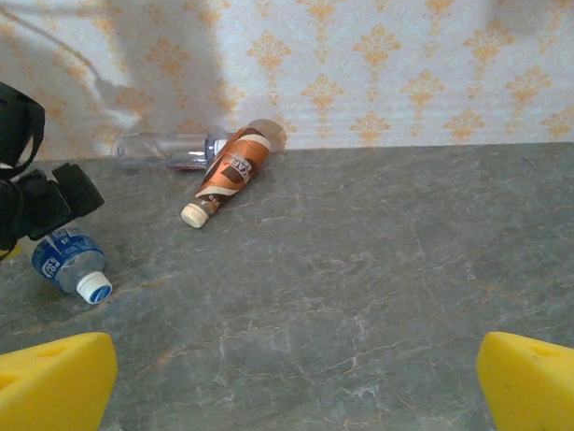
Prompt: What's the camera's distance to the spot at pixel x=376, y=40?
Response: It's about 468 millimeters away.

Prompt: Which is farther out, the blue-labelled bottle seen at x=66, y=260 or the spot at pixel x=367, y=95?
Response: Looks like the spot at pixel x=367, y=95.

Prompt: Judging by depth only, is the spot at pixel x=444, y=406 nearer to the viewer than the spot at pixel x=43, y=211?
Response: yes

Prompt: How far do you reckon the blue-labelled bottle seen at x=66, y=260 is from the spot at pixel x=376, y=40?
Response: It comes to 461 millimeters.

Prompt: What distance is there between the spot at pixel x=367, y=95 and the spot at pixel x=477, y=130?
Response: ~184 millimeters

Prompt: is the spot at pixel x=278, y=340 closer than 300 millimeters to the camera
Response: no

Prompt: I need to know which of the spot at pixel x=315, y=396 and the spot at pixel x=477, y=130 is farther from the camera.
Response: My answer is the spot at pixel x=477, y=130.

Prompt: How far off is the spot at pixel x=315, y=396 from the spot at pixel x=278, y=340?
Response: Best guess: 66 millimeters.

